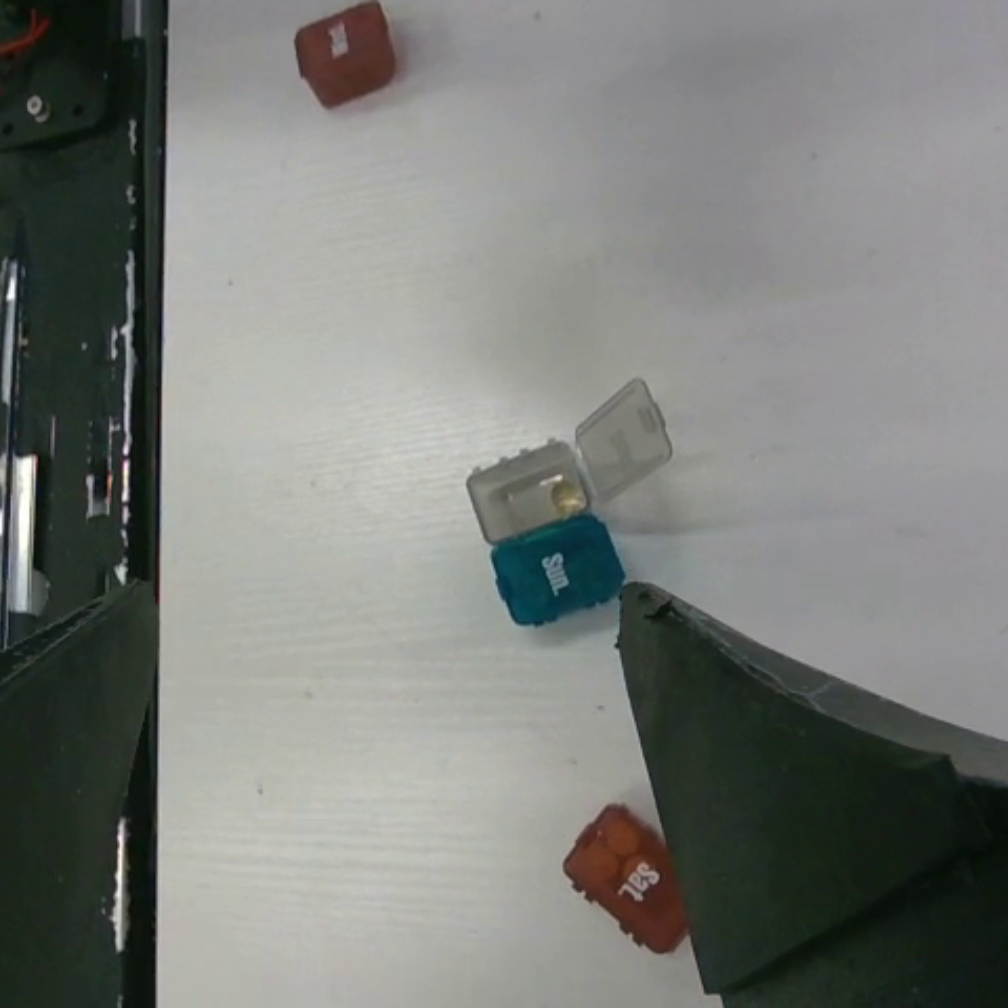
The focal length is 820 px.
1. In this picture, how far from the camera is the small teal cube-shaped box at x=561, y=568?
26.9 centimetres
2. Tell me if the small teal cube-shaped box at x=561, y=568 would slide into a 8.6 centimetres opening without touching the sides.
yes
3. Distance of the red box at x=343, y=51 from the lens?
33.6 centimetres
